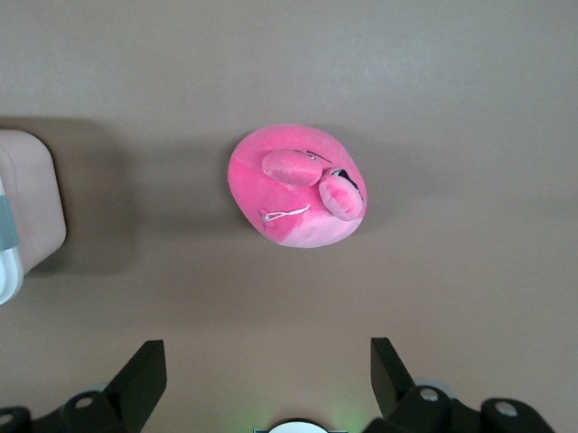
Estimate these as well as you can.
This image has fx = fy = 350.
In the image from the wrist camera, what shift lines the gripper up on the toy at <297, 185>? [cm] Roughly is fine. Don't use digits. Two centimetres right; seven centimetres up.
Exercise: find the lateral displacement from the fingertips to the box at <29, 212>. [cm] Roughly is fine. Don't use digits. Thirty-one centimetres left.
